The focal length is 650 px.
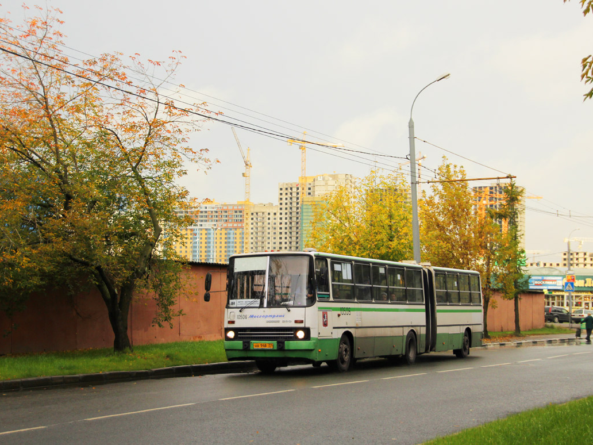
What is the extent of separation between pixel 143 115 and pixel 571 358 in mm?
16409

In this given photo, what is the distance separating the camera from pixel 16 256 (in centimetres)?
1475

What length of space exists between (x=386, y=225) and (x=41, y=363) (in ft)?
79.6

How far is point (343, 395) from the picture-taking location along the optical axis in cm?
1196

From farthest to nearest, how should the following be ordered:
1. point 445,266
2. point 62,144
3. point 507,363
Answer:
1. point 445,266
2. point 507,363
3. point 62,144

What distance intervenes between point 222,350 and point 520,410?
11704 millimetres

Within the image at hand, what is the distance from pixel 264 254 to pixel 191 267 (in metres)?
9.11

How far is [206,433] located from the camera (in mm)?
8198

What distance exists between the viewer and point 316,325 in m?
15.5

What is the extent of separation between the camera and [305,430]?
8.44 meters

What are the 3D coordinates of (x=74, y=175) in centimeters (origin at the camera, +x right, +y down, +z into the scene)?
(-562, -119, 1672)

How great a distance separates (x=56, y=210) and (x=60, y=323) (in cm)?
472

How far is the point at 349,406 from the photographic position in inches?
416

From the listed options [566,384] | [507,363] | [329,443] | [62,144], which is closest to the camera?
[329,443]

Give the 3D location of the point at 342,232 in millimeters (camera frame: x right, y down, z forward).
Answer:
(2689, 592, 38347)

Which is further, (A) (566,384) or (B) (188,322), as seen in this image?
(B) (188,322)

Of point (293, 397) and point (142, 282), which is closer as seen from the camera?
point (293, 397)

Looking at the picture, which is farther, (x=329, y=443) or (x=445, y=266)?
(x=445, y=266)

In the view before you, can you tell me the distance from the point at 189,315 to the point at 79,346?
5.11 metres

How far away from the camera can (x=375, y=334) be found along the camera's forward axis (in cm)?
1837

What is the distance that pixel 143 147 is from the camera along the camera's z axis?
1756 cm

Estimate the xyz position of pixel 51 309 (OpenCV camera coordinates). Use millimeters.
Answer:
(-7343, 2610, 19802)

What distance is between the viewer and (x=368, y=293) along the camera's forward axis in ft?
59.7
